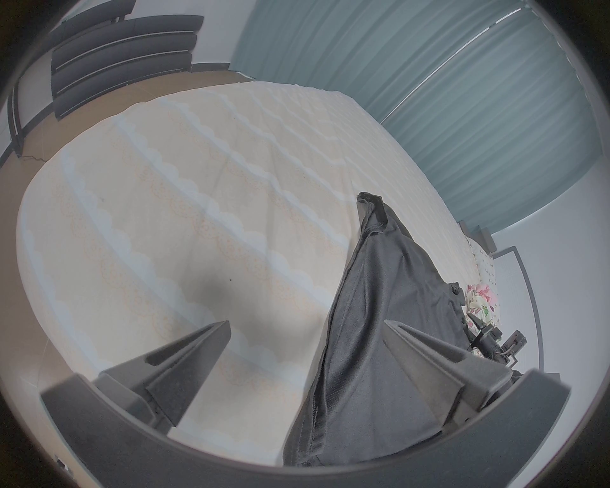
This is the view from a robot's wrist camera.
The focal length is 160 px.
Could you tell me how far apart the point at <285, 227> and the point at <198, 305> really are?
approx 108 millimetres
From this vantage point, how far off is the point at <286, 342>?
Roughly 123 millimetres from the viewpoint.
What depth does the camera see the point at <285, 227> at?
It's 170 millimetres away.
